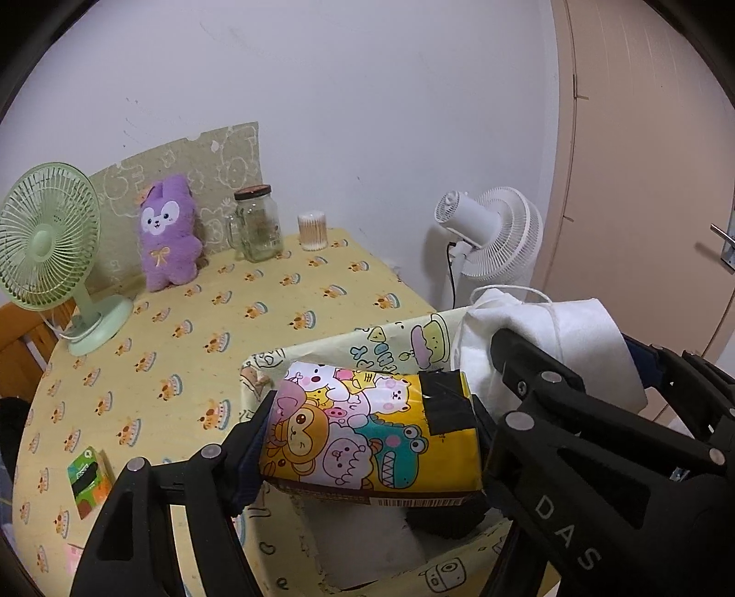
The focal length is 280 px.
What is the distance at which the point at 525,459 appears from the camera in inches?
1.98

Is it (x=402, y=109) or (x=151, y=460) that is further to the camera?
(x=402, y=109)

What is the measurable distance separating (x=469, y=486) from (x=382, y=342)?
12.4 cm

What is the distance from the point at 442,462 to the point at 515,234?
0.652m

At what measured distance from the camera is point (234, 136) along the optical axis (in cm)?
44.3

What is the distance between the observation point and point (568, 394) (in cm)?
6.4

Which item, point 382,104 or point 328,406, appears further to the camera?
point 382,104

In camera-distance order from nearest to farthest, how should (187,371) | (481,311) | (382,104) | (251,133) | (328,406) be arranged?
1. (328,406)
2. (481,311)
3. (187,371)
4. (251,133)
5. (382,104)

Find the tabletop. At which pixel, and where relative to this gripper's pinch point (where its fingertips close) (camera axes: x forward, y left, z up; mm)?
(184, 368), offset (156, 226, -22)

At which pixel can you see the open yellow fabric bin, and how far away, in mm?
[395,342], 194 mm

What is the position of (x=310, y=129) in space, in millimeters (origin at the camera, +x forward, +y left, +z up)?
(504, 131, 419)

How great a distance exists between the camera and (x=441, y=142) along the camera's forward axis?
64.4 centimetres

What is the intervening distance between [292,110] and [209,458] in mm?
639

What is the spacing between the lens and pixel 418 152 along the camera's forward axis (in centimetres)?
63.8

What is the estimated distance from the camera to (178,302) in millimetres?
406

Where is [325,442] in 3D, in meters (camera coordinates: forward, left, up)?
(0.085, 0.015, -0.039)

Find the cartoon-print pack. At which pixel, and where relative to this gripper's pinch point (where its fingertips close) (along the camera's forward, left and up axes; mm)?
(372,436), offset (-45, -1, -2)

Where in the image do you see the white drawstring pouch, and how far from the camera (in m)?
[551, 340], 0.097 m

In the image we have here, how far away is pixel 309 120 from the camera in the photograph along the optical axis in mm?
490

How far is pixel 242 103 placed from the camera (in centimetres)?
40.5

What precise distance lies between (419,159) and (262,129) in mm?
401
